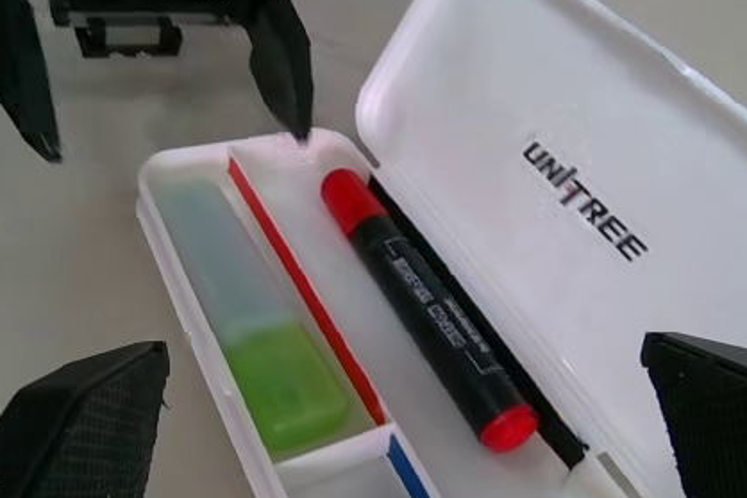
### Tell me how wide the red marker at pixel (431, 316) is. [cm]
I'd put it at 1.8 centimetres.

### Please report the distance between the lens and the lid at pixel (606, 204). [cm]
21.3 centimetres.

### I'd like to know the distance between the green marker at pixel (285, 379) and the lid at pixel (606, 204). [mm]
About 109 millimetres.

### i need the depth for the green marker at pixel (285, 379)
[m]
It's about 0.202 metres away.

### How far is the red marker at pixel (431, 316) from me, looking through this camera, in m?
0.227 metres.

